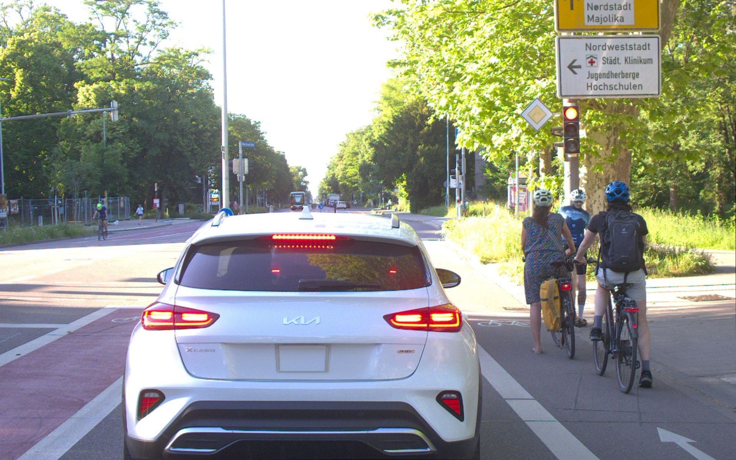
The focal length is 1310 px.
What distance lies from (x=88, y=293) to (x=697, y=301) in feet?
32.3

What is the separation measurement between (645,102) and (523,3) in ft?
11.8

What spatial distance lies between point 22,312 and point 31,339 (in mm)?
3325

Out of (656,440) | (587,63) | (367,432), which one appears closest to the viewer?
(367,432)

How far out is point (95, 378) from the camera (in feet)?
37.8

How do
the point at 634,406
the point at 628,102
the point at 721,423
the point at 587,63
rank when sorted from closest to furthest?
the point at 721,423
the point at 634,406
the point at 587,63
the point at 628,102

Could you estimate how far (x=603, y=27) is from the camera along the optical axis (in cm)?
2216

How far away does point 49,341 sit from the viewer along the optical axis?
14.6 m

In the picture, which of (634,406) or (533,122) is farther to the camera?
(533,122)

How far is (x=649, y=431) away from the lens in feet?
30.2

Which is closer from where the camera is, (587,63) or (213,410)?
(213,410)

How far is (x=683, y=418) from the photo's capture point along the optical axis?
9.79 m

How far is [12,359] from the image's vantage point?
42.4ft

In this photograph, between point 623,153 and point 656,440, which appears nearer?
point 656,440

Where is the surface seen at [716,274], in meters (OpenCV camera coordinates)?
(6.64, 0.92, 24.84)

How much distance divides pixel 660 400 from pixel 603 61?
40.6 feet

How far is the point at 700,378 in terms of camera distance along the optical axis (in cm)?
1183

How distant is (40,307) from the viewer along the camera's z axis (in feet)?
62.3

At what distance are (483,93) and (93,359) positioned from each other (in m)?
12.3

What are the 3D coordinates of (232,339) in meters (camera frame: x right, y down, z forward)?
(-0.61, 0.53, 6.08)

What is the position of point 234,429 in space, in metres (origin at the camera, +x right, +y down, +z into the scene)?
(-0.61, 0.93, 6.04)

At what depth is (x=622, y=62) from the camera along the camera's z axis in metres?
22.2

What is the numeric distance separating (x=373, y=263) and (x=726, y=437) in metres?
3.71
